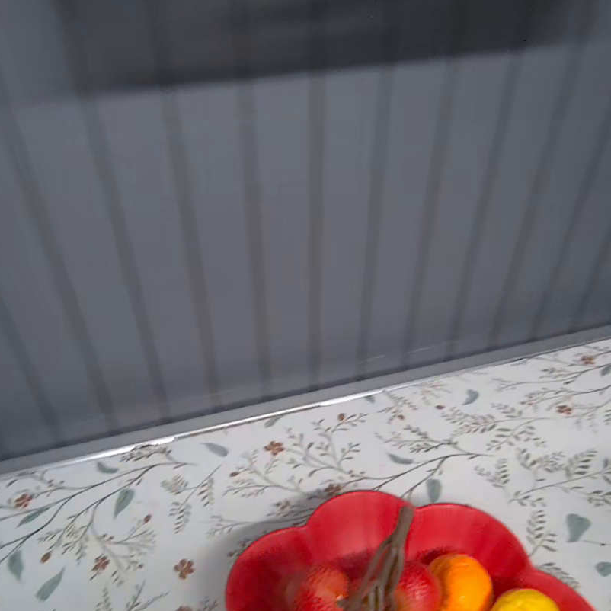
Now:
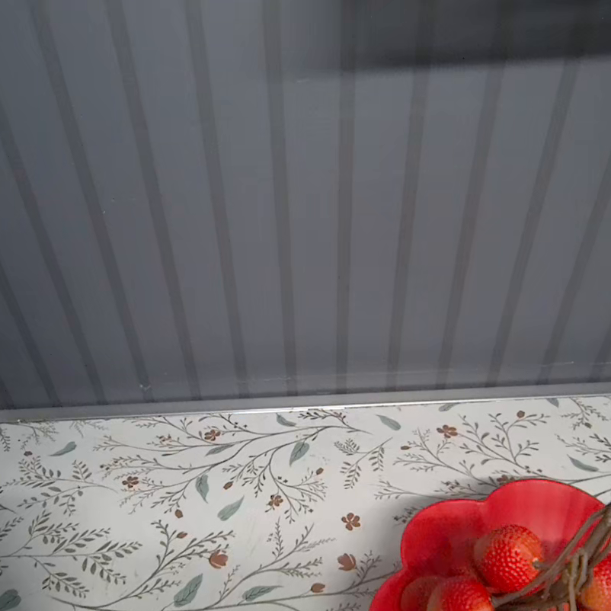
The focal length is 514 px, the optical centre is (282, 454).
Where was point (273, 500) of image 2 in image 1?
[99, 563]
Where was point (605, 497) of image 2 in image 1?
[417, 493]
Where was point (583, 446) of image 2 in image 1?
[398, 439]
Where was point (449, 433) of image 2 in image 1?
[276, 450]
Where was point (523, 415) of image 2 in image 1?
[343, 417]
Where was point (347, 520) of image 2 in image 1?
[179, 568]
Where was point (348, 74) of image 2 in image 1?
[87, 99]
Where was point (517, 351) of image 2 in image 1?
[331, 353]
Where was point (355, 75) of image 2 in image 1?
[95, 99]
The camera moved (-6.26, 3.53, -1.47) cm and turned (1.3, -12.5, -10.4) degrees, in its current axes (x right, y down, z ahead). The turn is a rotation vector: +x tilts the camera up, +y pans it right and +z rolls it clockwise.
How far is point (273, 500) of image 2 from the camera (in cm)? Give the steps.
Match in image 1: (99, 563)
Lens distortion: small, but non-square pixels can throw off triangulation
Estimated depth ≈ 46.4 cm
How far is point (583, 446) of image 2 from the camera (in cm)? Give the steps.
Match in image 1: (398, 439)
Lens distortion: small
Without the rotation = (398, 439) rotated by (-1.3, 12.5, 10.4) degrees = (523, 483)
Shift in x = 523 − 583 = -60 px
Pixels from centre = 523 − 282 = 241 px
Depth = (focal length × move right − pixels from centre × move ahead) / shift = (514 × (-6.26) − 241 × (-1.47)) / (-60) = (-3217.64 − (-354.27)) / (-60) = -2863.37 / (-60) = 47.7 cm
